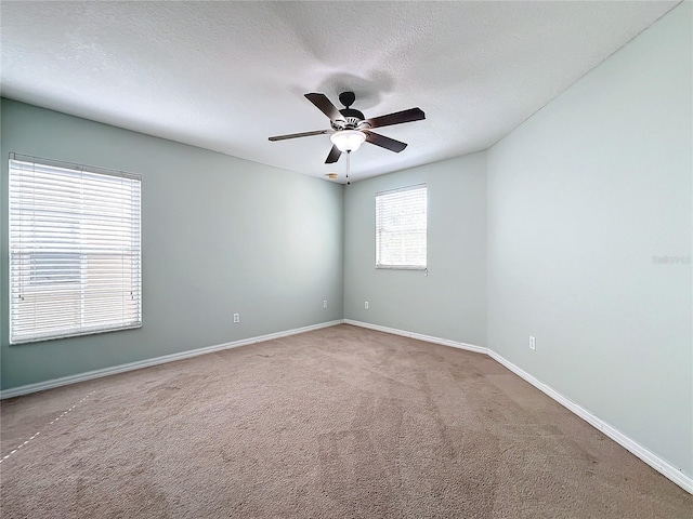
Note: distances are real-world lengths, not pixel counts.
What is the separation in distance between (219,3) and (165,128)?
77.5 inches

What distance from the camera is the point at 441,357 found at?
359 centimetres

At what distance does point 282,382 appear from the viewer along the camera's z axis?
290 centimetres

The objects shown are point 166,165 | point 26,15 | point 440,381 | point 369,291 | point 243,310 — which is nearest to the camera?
point 26,15

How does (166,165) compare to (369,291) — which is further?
(369,291)

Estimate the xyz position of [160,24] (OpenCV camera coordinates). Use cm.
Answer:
(-108, -137, 172)

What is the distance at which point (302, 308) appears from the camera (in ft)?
16.0

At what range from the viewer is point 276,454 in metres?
1.82

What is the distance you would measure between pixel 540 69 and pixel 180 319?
13.9 feet

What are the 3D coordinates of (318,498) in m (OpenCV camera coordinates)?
(-0.14, 1.20, 1.48)

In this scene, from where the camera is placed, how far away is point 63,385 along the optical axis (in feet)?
9.15

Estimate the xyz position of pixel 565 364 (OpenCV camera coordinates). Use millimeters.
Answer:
(1786, 860, 2412)

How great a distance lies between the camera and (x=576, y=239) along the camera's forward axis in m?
2.31

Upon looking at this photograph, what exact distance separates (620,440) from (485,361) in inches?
61.3

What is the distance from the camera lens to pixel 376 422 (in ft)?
7.14

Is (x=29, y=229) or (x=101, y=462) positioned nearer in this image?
(x=101, y=462)

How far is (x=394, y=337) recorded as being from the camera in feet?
14.7

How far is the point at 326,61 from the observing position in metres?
2.02

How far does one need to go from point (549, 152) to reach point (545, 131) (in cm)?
22

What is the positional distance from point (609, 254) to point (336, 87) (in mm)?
2310

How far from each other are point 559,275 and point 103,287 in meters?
4.32

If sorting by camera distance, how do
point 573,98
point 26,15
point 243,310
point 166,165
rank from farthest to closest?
point 243,310
point 166,165
point 573,98
point 26,15
